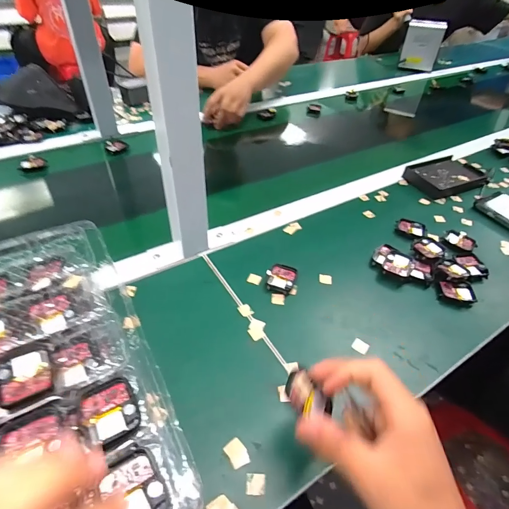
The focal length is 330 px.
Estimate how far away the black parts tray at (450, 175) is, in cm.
66.2
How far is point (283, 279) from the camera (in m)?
0.442
